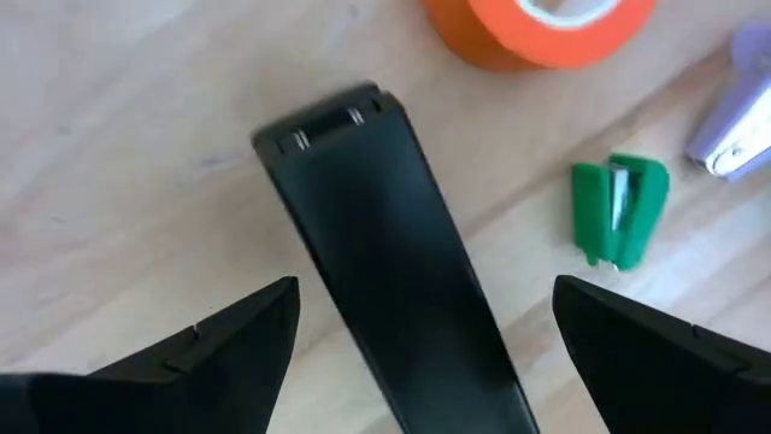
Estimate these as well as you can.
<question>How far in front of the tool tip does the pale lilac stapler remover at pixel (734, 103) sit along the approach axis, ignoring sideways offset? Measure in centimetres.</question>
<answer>4</answer>
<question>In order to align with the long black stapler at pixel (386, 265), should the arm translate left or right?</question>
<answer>left</answer>
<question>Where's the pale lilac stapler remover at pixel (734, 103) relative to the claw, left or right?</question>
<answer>right</answer>
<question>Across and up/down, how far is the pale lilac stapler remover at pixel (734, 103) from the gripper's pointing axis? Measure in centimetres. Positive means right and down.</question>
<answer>(11, -5)</answer>
